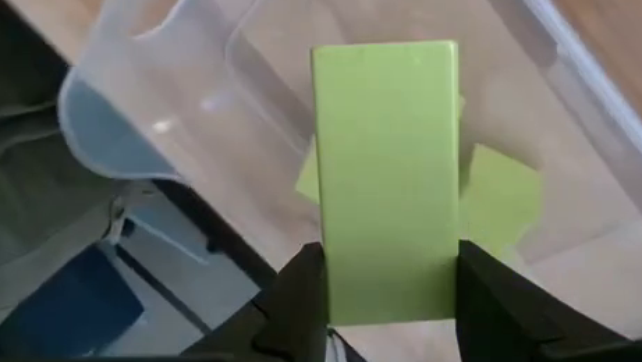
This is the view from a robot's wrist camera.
(1) Report the point-to-point distance between pixel 390,304 and pixel 392,63.
A: 5.2 cm
B: 2.7 cm
Solution: A
(2) Report the point-to-point distance between pixel 564,158 and pixel 592,29.
A: 8.9 cm
B: 15.3 cm
C: 5.1 cm
Solution: C
(3) Report the point-to-point distance between pixel 471,153 and pixel 216,142.
A: 23.6 cm
B: 13.0 cm
Solution: B
(4) What distance is pixel 390,304 from the camera at?
A: 18.5 cm
B: 9.9 cm
C: 2.8 cm
D: 5.3 cm
Solution: B
(5) What's the depth to pixel 216,142?
A: 12.6 cm
B: 3.4 cm
C: 24.3 cm
D: 6.5 cm
Solution: C
(6) how far away is pixel 392,63 from the camera in this shot
A: 9.0 cm
B: 5.1 cm
C: 2.9 cm
Solution: A
(7) Estimate how far from the lens pixel 564,158 is.
A: 174.8 cm
B: 38.5 cm
C: 18.0 cm
D: 82.0 cm
Solution: C
(8) Please report the distance between the lens and pixel 471,153.
A: 28.1 cm
B: 19.3 cm
C: 40.7 cm
Solution: B
